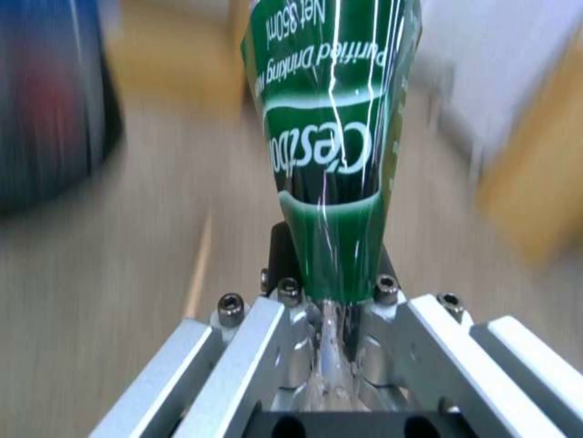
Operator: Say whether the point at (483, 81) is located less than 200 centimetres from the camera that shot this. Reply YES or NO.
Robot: YES.
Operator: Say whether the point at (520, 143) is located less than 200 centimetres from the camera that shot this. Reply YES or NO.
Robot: YES.
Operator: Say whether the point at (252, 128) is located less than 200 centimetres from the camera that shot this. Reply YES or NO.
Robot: YES.
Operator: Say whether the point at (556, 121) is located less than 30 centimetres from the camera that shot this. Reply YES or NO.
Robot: NO.
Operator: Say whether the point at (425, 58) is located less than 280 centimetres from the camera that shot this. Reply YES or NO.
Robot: YES.
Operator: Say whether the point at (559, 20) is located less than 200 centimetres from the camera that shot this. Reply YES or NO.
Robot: YES.
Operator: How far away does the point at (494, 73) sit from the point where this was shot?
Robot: 103 centimetres.
